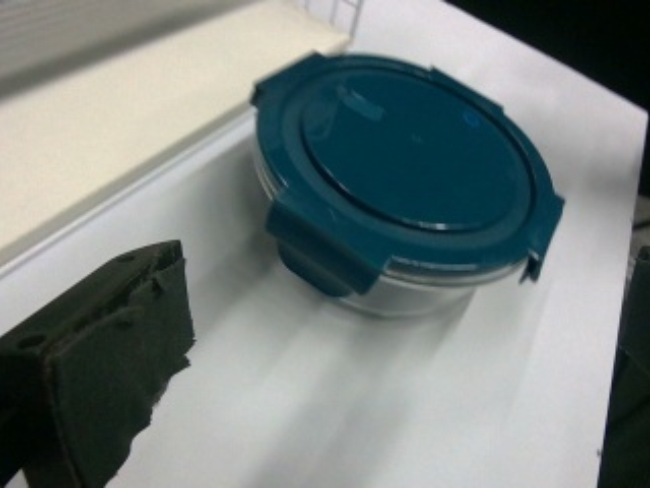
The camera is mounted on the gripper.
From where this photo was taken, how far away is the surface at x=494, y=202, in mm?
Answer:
roughly 194 millimetres
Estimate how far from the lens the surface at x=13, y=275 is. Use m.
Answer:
roughly 0.203 metres
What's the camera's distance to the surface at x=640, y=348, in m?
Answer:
roughly 0.080 metres
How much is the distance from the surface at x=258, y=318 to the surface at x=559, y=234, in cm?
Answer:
roughly 21.4 centimetres
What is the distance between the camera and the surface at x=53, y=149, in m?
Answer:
roughly 0.232 metres
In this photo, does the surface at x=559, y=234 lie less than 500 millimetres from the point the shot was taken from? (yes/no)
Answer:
yes
